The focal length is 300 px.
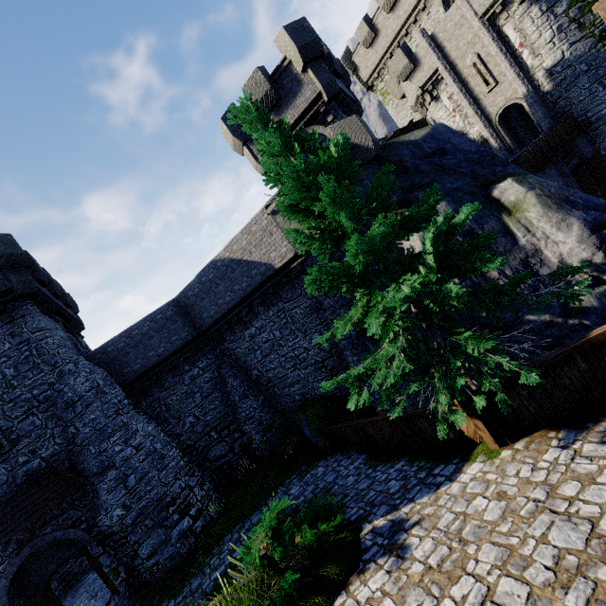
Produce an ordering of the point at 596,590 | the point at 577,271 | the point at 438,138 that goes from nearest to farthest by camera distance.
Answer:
the point at 596,590
the point at 577,271
the point at 438,138

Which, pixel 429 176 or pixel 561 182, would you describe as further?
pixel 561 182

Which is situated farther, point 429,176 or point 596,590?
point 429,176

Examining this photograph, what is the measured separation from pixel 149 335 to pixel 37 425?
607cm

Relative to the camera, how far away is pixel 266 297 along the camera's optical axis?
51.5 feet

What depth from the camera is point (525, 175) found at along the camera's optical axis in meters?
10.7

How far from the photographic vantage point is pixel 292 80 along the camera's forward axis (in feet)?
49.9

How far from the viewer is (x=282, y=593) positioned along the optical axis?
5043 millimetres

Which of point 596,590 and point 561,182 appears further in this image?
point 561,182

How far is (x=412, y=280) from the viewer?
6.38 m

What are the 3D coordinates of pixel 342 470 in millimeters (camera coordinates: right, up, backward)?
(1453, -6179, -11203)

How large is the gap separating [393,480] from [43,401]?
15409mm

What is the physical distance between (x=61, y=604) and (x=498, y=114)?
121 feet

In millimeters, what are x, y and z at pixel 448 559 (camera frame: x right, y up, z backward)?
(2134, -3761, -4449)

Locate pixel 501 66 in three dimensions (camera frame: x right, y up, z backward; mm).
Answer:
(12899, 15362, -19703)

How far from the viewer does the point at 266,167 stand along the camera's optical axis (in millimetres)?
7613

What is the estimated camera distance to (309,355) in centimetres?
1577

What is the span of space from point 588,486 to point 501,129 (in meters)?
25.1

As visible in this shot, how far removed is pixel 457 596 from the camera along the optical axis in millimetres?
3854

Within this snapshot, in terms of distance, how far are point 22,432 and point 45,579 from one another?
251 inches

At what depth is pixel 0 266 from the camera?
1378 centimetres

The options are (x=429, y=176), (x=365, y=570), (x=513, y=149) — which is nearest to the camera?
(x=365, y=570)

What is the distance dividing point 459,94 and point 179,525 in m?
31.4
